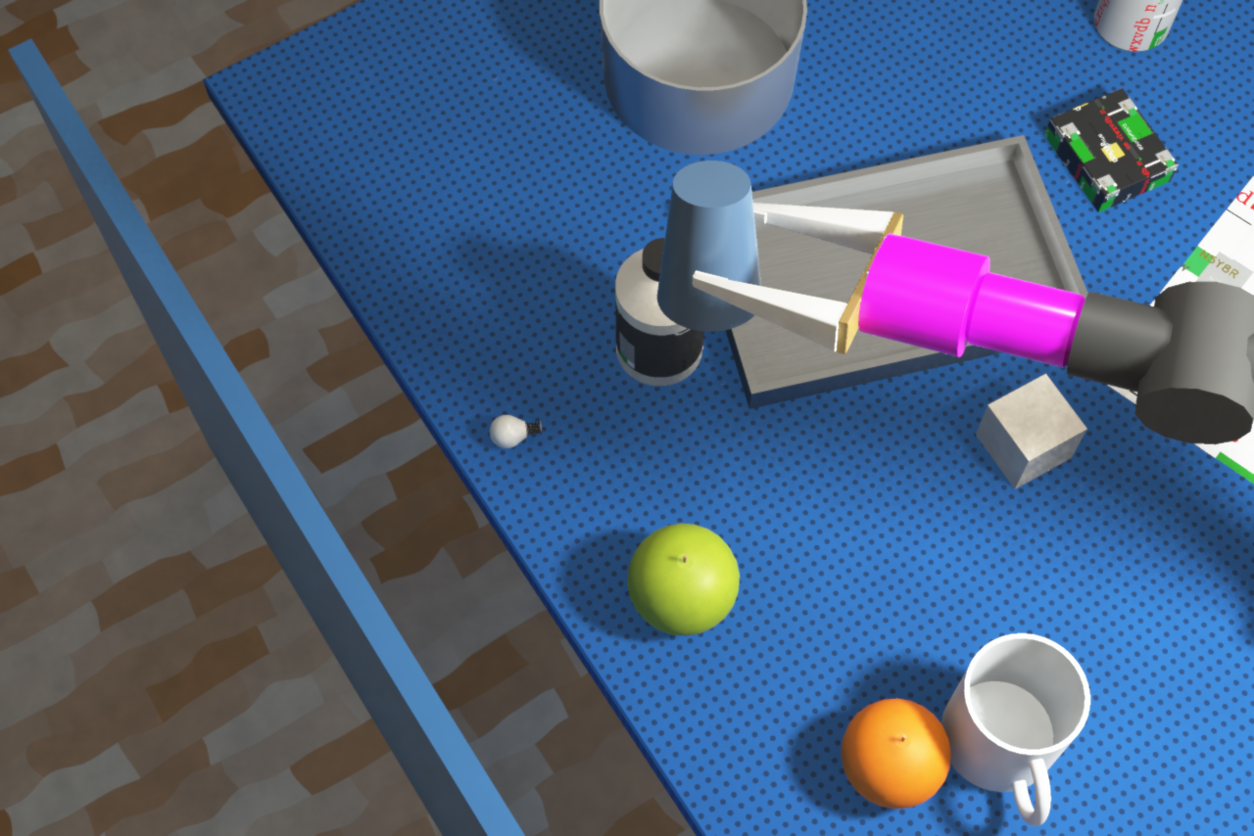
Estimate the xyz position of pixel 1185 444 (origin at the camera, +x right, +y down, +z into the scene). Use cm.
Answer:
(43.7, 2.1, 140.5)

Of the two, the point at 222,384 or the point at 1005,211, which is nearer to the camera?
the point at 222,384

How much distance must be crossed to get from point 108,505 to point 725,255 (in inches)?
47.47

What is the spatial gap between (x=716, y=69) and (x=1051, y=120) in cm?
28.7

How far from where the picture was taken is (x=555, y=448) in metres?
1.404

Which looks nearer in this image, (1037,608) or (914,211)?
(1037,608)

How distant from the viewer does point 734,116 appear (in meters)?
1.475

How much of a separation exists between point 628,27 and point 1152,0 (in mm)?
443

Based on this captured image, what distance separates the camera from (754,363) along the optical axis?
143.2 centimetres

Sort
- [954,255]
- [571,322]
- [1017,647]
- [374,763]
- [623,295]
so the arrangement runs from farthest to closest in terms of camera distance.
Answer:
[374,763], [571,322], [623,295], [1017,647], [954,255]

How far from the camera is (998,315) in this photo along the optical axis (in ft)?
3.349

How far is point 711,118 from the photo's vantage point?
1472mm

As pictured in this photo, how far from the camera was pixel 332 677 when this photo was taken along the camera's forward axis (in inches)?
77.73

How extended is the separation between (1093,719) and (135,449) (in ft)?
3.985

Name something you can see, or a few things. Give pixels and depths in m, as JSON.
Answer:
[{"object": "mug", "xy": [1019, 713], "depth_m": 1.309}, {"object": "bulb", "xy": [511, 431], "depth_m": 1.384}]

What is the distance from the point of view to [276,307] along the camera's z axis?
85.55 inches

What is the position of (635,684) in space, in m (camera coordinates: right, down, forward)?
(0.006, 0.196, 1.322)

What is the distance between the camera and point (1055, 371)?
1433mm
